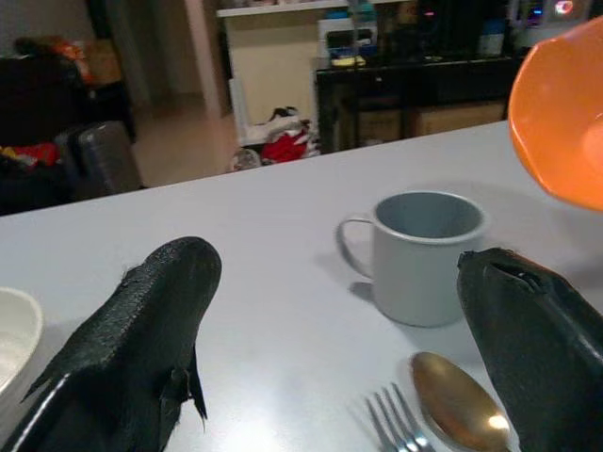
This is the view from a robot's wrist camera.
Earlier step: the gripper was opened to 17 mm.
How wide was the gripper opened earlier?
17 mm.

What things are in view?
A pale grey mug, a spoon, a fork, part of an orange object and part of a white rounded object are at a white table, with two dark gripper fingers in front and a cluttered room behind.

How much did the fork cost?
Can't tell from the photo.

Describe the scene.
A gripper with two dark, wrapped fingers is over a white table that holds a pale grey mug, a spoon and a fork. Part of an orange, rounded object shows at the upper right, and part of a white rounded one at the left edge. Behind the table is a dim room with a dark suitcase-like object, some red items on the floor and shelves of clutter.

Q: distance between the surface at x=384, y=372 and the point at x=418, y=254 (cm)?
8.2 centimetres

